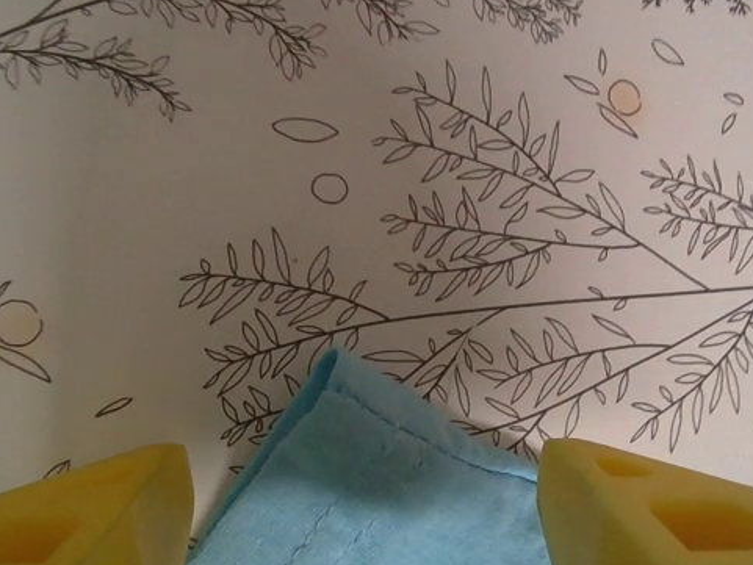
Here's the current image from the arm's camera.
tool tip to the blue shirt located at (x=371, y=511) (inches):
0.7
